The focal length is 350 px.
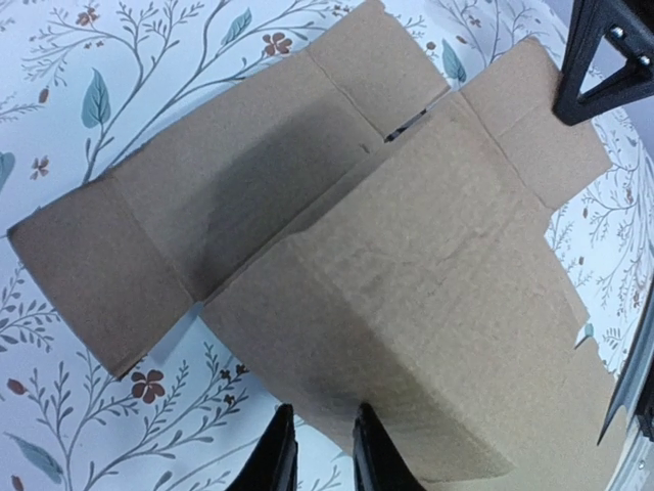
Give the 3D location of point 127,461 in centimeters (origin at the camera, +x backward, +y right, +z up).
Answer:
(-10.4, -7.9, -8.9)

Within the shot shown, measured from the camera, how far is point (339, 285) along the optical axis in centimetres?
6.6

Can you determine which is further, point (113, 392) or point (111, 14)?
point (111, 14)

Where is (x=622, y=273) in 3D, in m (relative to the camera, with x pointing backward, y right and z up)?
(-0.206, 0.237, -0.027)

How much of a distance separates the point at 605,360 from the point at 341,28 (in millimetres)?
277

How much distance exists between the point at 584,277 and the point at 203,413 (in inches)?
9.26

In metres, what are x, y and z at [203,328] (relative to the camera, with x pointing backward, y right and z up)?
(-0.124, -0.046, -0.034)

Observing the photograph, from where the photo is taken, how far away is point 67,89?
12.1 centimetres

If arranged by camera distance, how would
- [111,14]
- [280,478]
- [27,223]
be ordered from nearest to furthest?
[280,478] < [27,223] < [111,14]

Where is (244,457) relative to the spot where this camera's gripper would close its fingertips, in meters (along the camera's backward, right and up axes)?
(-0.026, -0.032, -0.034)

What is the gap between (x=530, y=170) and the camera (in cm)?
17.7

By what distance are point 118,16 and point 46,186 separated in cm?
9.5

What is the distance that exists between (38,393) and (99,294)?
0.05 meters

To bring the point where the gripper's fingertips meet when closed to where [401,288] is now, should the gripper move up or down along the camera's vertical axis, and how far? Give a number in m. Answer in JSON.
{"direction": "up", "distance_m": 0.043}

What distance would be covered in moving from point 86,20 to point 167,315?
0.514ft

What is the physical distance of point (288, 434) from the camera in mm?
80

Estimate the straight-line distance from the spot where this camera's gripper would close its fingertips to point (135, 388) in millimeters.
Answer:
75

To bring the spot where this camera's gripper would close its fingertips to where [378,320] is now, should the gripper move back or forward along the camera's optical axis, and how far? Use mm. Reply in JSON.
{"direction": "back", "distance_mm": 26}

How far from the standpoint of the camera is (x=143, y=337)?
0.382ft

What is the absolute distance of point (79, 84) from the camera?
0.12 metres

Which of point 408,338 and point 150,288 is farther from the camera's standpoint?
point 150,288

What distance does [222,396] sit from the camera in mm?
121

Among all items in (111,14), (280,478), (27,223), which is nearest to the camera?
(280,478)

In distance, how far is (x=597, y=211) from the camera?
0.20 m

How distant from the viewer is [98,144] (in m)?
0.12

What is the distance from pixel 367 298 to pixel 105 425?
119 mm
